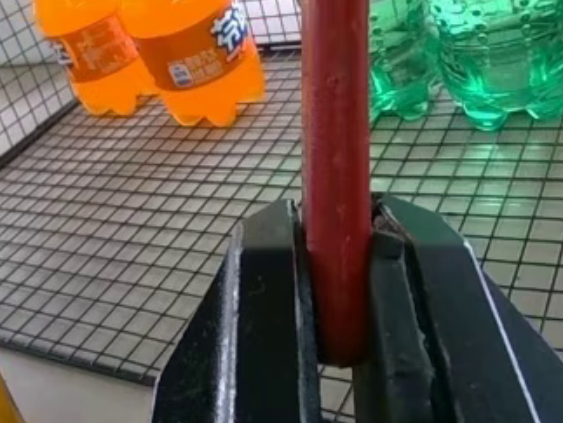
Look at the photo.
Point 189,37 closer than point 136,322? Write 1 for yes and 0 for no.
0
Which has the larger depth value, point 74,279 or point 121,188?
Point 121,188.
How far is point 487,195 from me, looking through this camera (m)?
Approx. 0.277 m.
